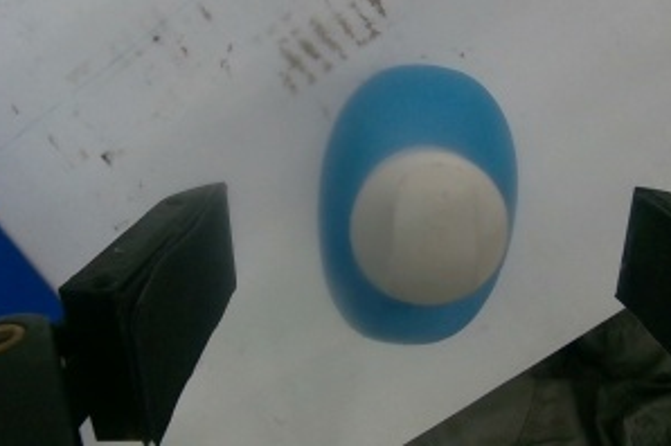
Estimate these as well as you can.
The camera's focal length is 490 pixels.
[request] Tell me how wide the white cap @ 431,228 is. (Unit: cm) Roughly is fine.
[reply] approximately 3 cm
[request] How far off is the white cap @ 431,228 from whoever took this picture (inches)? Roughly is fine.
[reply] approximately 4 in
